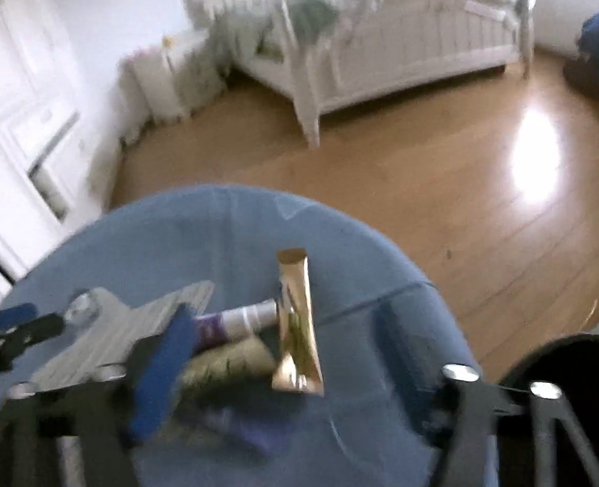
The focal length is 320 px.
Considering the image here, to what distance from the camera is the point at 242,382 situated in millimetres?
205

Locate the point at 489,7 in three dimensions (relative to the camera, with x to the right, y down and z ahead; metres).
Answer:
(1.247, -1.468, 1.365)

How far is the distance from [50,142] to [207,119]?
4.334 feet

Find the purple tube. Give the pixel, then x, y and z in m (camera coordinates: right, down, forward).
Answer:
[236, 321], at (-0.045, 0.056, 0.222)

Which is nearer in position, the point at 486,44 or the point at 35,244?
the point at 35,244

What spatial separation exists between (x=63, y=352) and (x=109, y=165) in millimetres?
2044

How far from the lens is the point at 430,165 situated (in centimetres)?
125.6

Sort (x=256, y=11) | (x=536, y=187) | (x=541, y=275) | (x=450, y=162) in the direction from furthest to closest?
(x=256, y=11) → (x=450, y=162) → (x=536, y=187) → (x=541, y=275)

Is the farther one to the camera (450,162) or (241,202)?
(450,162)

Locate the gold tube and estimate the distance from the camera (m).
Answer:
(297, 331), 0.212 m

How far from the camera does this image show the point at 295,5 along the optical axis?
1120mm

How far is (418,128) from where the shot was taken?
148.7 cm

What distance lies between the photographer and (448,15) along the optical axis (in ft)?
4.391

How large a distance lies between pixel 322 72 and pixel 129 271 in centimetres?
134.2

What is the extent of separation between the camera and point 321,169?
1.398 meters

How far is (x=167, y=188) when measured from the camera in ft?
5.348

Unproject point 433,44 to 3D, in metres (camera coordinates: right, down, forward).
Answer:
(0.769, -1.098, 1.439)

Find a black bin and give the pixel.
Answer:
(589, 420)

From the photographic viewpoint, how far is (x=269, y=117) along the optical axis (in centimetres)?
195.4

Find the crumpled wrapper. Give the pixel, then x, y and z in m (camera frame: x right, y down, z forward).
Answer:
[225,362], at (-0.046, 0.076, 0.192)

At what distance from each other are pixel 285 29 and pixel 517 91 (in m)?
1.611
